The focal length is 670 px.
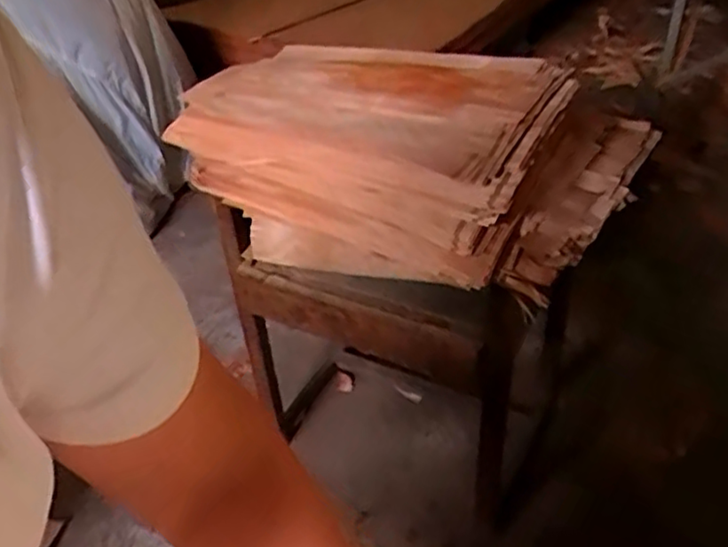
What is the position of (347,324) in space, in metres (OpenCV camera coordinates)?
(-0.030, 0.092, 1.200)

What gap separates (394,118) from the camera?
106.5cm

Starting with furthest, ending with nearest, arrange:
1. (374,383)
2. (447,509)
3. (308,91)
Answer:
(374,383) > (447,509) > (308,91)

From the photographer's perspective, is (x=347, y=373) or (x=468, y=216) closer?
(x=468, y=216)

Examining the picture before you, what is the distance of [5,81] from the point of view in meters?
0.218

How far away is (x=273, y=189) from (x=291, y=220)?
65 millimetres

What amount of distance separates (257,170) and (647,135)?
0.664 m

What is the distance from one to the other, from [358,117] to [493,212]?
0.954 ft

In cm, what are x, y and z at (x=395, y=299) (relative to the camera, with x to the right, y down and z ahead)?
(5.5, 4.6, 116.4)

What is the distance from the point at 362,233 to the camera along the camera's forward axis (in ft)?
3.310

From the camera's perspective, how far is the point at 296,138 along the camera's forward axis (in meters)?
1.102

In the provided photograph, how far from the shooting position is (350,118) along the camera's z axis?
1.085 m

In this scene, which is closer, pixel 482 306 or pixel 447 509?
pixel 482 306

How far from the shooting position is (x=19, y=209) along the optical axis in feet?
0.695

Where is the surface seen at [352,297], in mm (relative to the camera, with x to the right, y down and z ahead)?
(-20, 42, 1191)

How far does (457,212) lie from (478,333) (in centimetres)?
25.3

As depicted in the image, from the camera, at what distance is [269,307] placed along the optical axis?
1285 mm

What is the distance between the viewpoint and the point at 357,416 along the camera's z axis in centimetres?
176.1

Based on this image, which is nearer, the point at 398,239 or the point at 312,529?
the point at 312,529

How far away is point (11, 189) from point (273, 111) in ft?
3.351

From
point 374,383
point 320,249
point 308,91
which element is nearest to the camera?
point 320,249

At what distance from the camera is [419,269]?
97.7cm

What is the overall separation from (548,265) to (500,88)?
330mm
